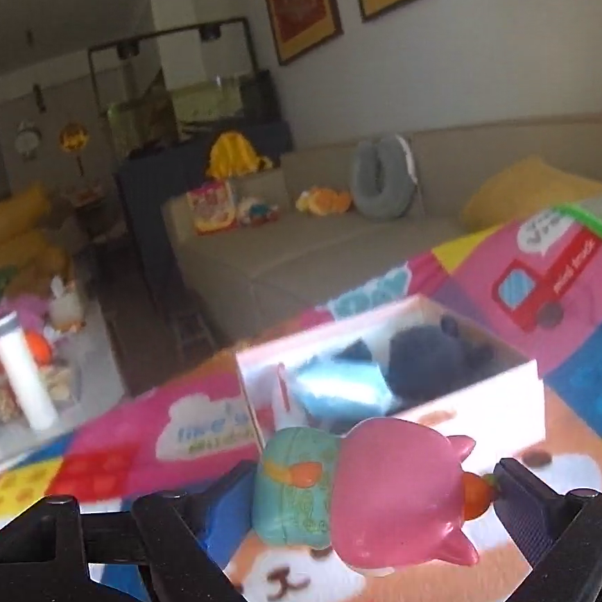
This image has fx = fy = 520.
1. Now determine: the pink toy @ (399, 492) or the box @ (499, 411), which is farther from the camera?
That's the box.
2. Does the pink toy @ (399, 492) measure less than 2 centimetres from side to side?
no
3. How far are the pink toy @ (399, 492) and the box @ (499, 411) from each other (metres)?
Somewhere around 0.241 metres.
